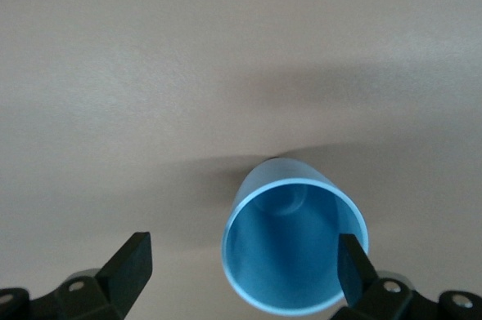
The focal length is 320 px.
### Tell me whether the blue cup is left or right of the end effector.
A) right B) left
A) right

